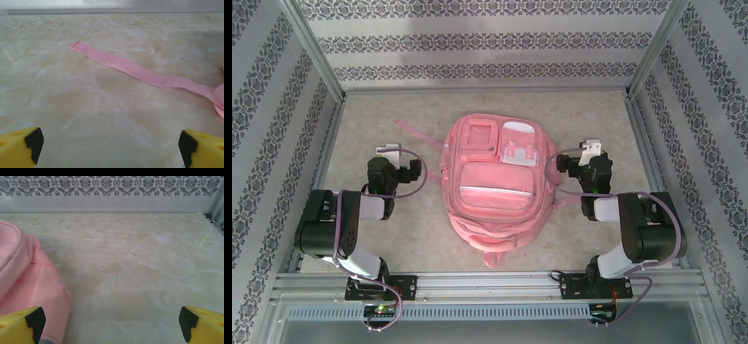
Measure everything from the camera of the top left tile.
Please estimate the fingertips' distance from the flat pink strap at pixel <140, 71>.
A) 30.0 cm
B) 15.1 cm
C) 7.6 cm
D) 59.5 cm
B
